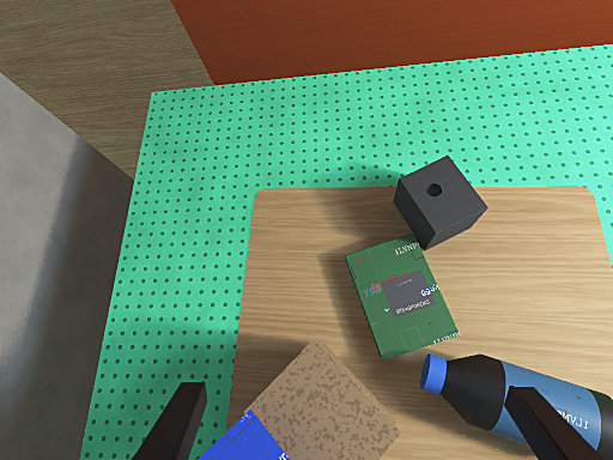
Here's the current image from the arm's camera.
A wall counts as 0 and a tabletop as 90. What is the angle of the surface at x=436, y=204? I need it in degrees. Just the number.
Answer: 90
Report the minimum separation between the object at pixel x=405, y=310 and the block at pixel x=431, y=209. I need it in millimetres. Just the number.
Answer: 5
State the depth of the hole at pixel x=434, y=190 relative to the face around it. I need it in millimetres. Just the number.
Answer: 7
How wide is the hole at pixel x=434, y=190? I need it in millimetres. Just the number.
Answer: 14
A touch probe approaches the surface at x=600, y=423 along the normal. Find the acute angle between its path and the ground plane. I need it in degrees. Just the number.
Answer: 81
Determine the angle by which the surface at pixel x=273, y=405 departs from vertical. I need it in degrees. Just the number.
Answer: 90
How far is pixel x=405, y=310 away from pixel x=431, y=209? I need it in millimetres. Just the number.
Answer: 98
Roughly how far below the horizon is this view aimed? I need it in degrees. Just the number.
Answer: 68
